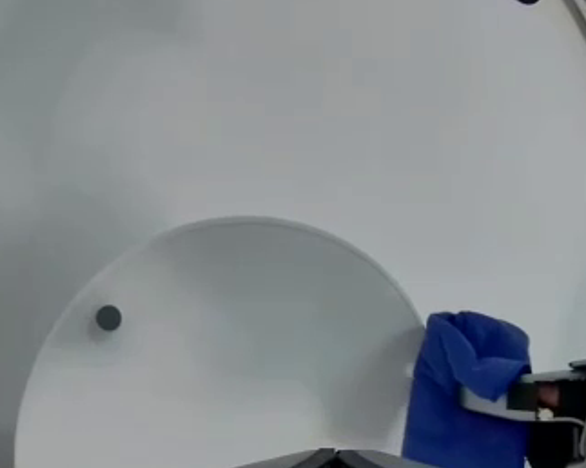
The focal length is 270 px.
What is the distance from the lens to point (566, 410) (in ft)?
0.318

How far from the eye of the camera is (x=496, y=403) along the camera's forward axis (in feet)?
0.456

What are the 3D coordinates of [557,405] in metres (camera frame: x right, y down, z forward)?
(0.169, 0.096, 0.102)

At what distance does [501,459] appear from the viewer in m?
0.122

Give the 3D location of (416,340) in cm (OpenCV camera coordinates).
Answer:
(12.1, 10.0, 23.7)

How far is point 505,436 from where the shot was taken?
132mm

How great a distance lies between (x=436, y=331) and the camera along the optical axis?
21.2 cm

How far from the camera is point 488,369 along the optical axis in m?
0.154

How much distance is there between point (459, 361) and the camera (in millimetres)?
179

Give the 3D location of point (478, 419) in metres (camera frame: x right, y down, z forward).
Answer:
(0.148, 0.140, 0.153)

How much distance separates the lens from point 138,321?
17.2 cm

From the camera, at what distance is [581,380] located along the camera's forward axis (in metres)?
0.099
